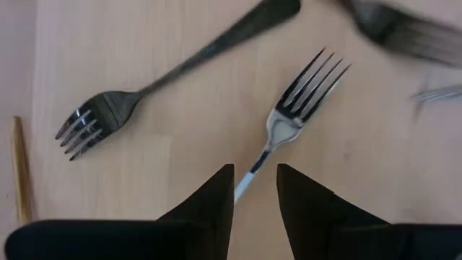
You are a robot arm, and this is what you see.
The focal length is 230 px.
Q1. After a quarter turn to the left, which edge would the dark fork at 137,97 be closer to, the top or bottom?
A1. Bottom

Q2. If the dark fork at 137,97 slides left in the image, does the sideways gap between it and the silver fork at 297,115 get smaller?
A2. No

